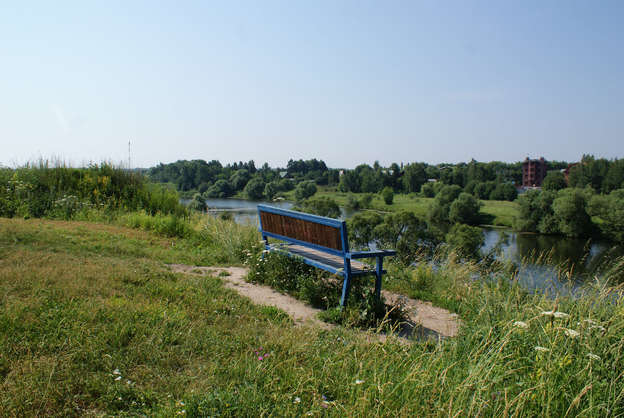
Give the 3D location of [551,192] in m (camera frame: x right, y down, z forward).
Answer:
(30.78, -2.13, 51.53)

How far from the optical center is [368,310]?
4.21 m

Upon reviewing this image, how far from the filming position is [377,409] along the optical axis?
2082mm

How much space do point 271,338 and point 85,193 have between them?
10.2 metres

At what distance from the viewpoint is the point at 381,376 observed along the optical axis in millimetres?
2424

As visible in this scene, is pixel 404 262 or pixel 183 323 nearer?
pixel 183 323

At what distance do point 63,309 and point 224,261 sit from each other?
4146 mm

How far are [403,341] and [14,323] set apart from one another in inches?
124

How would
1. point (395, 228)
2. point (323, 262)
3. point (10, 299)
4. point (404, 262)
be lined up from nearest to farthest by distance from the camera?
point (10, 299) < point (323, 262) < point (404, 262) < point (395, 228)

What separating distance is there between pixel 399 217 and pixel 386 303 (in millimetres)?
35247

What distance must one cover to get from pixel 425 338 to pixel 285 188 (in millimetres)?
64773

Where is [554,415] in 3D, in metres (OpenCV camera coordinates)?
(1.26, 1.07, 2.08)

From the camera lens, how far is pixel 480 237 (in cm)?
3734

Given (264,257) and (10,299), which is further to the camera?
(264,257)

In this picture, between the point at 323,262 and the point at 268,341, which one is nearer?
the point at 268,341

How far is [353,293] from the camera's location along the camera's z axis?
14.7 feet

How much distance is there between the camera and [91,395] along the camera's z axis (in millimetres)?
2330

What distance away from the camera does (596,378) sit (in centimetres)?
214

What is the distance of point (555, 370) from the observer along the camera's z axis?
87.9 inches

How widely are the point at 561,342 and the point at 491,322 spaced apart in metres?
0.67

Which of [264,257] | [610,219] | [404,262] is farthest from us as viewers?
[610,219]

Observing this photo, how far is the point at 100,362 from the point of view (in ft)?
8.53

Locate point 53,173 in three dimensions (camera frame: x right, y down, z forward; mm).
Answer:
(-7480, -1022, 11617)
